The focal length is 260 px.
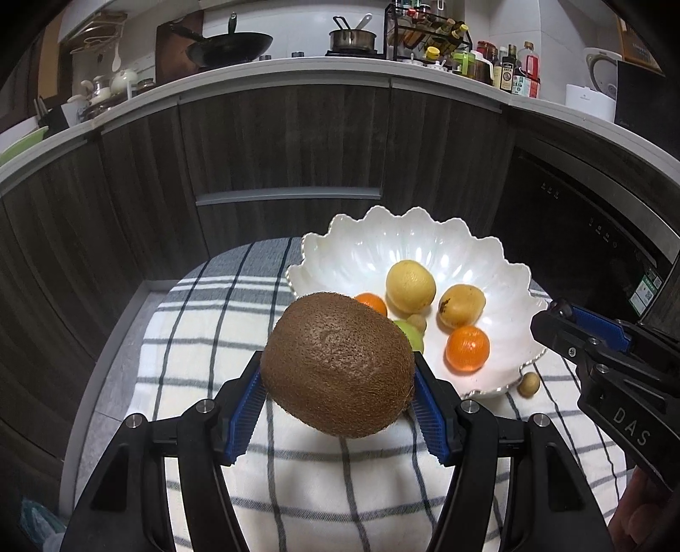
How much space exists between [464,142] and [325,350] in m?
0.80

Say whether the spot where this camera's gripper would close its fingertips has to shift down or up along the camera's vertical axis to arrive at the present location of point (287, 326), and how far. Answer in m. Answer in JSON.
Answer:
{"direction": "up", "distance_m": 0.021}

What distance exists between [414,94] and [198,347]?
2.443ft

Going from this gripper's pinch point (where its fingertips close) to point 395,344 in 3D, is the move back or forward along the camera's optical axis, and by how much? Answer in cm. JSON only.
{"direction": "back", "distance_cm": 3.8}

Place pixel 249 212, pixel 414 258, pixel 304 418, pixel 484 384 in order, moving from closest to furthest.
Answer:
1. pixel 304 418
2. pixel 484 384
3. pixel 414 258
4. pixel 249 212

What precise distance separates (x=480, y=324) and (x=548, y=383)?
0.396 feet

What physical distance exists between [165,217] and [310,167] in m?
0.54

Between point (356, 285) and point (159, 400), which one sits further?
point (356, 285)

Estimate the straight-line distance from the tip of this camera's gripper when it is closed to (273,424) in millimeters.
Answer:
122

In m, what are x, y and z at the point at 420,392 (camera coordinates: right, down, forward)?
(0.030, 0.038, 0.086)

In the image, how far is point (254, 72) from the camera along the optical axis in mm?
465

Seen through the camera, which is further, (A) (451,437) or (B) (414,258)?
(B) (414,258)

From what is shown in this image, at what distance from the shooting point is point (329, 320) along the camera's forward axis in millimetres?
91

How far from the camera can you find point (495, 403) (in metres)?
0.21

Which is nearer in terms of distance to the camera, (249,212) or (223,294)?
(223,294)

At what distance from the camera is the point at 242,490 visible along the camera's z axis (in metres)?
0.15

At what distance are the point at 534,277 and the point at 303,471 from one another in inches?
28.64

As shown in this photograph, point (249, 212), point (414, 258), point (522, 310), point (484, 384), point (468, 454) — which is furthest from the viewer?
point (249, 212)

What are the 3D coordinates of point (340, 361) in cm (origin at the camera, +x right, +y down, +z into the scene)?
(0.1, 2.4, 8.3)

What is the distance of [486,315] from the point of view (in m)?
0.29

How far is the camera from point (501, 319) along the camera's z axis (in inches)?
10.70

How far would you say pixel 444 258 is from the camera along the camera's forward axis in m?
0.35

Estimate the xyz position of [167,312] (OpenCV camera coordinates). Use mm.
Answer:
(-223, 31, 291)

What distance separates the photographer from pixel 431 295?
0.888 feet

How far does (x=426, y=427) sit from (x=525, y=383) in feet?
0.71

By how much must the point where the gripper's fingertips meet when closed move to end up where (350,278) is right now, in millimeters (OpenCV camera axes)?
(18, -48, 198)

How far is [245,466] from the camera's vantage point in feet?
0.55
